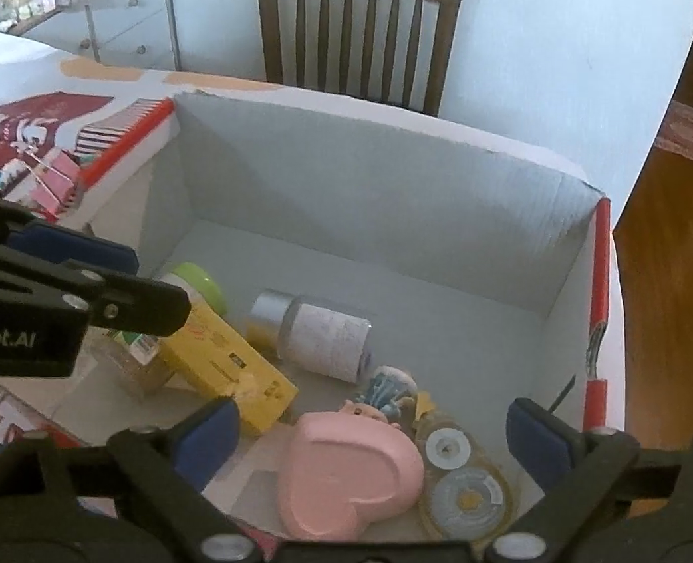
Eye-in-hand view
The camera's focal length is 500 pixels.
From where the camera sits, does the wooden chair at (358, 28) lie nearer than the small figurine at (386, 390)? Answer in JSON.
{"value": false}
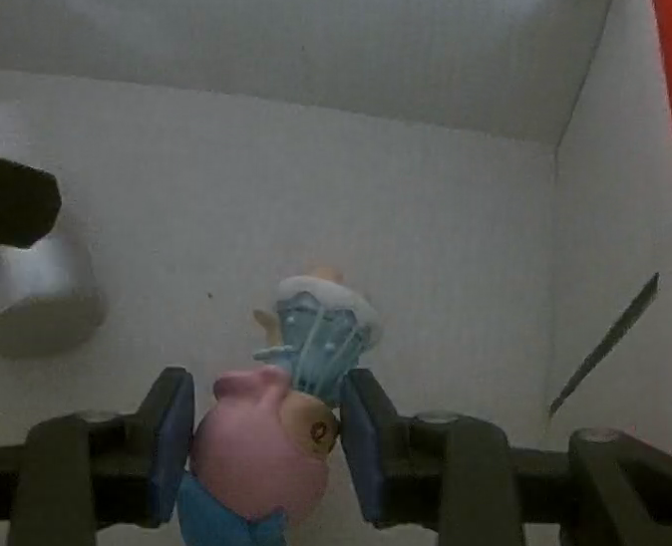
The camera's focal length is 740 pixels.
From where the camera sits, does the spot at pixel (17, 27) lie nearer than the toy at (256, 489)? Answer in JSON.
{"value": false}
